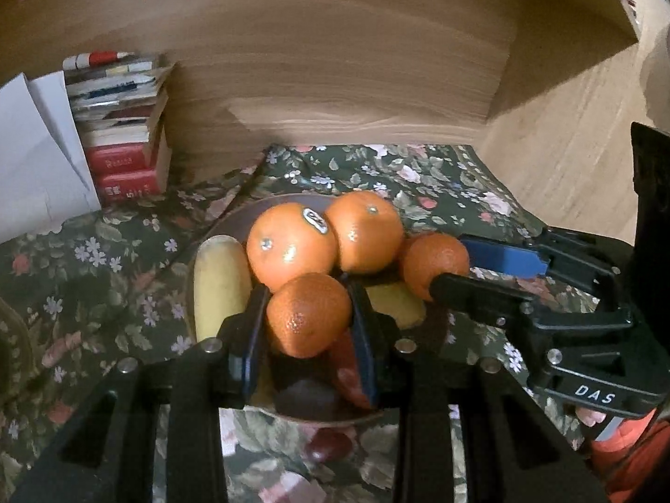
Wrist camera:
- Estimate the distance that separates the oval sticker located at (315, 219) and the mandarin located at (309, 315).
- 9.2 cm.
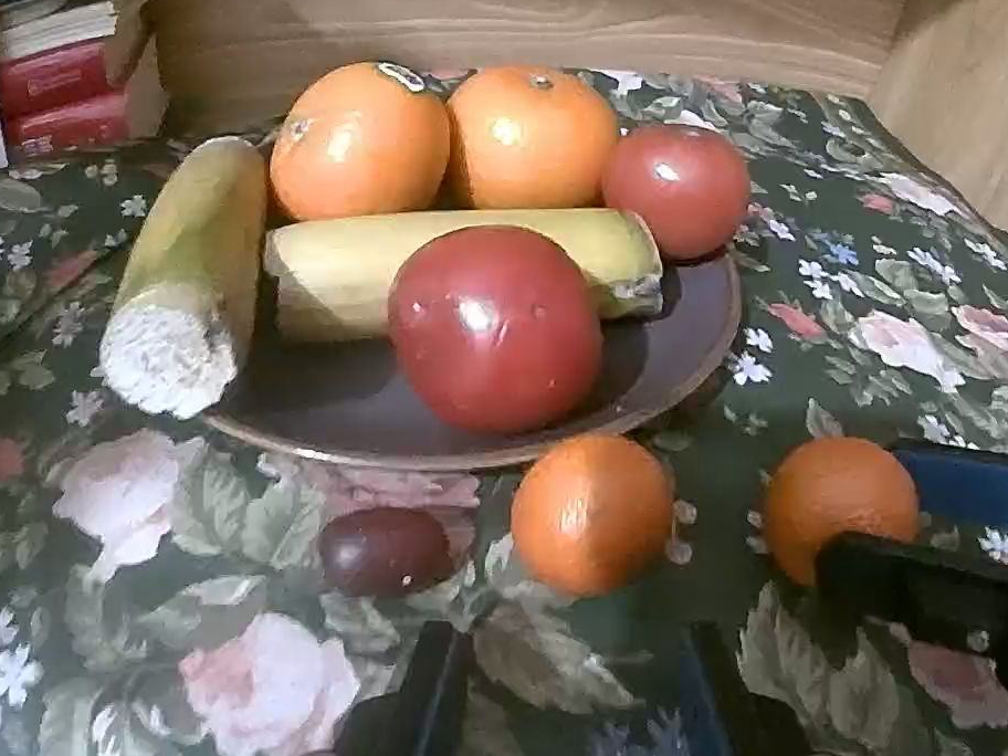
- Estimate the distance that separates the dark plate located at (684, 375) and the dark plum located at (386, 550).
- 9.0 cm.
